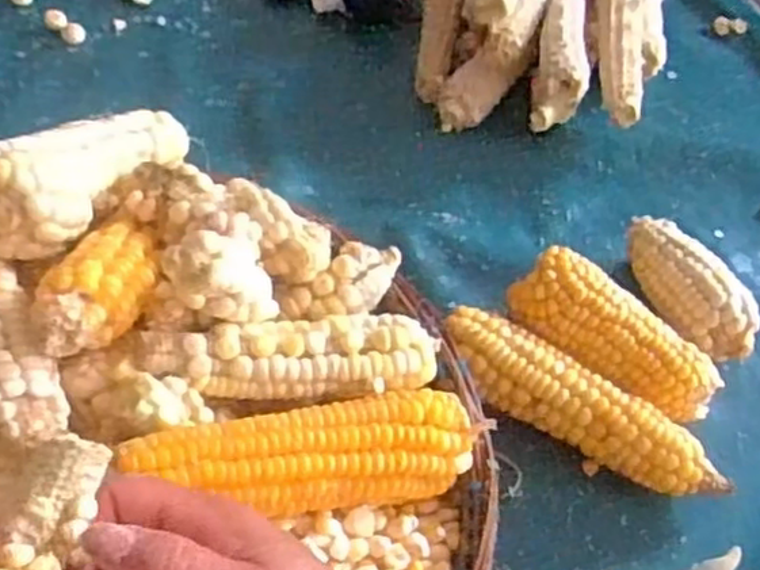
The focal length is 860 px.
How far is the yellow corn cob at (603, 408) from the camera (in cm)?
45.3
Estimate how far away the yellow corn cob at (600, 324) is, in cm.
47.1
